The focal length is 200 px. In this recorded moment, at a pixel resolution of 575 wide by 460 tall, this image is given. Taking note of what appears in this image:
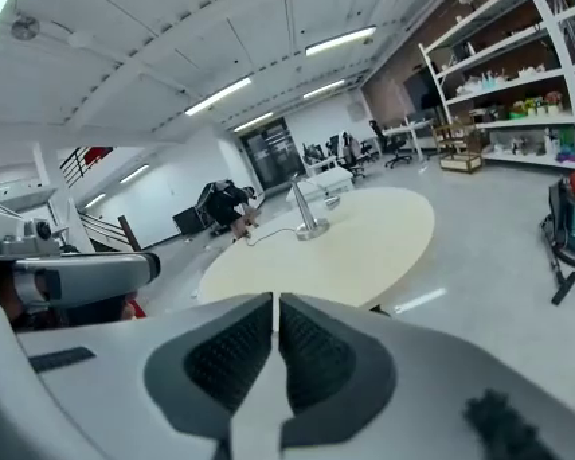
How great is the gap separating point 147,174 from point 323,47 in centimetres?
507.4

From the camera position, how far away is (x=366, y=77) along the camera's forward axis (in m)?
4.652

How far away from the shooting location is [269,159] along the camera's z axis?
5.258 m

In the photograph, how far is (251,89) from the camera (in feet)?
12.460

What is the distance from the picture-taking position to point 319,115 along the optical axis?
494.8 centimetres

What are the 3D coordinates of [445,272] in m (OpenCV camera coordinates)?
(1.089, 0.330, 1.222)

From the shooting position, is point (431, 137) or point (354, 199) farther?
point (431, 137)

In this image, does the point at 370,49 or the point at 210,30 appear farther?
the point at 370,49

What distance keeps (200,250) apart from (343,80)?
227.99 inches

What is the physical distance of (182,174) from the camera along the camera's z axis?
4.698 m

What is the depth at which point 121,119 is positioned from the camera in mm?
2490

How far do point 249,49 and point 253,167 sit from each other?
321.7cm

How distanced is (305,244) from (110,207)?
20.881 feet

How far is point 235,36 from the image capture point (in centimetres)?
188.1

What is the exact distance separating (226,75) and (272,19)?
1423mm

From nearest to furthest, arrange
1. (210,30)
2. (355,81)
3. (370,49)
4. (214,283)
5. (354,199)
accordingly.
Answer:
(214,283)
(354,199)
(210,30)
(370,49)
(355,81)

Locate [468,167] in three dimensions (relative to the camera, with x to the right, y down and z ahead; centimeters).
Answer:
(251.4, -75.4, 217.0)

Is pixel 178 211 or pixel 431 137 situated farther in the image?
pixel 178 211

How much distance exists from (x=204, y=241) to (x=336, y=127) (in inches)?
183.32

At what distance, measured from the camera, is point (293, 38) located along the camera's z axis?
2.366m

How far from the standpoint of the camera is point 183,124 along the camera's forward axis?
380.4 cm

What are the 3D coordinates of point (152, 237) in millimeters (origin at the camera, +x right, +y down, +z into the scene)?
(-3711, 312, 4986)

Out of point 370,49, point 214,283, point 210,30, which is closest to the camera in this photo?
point 214,283
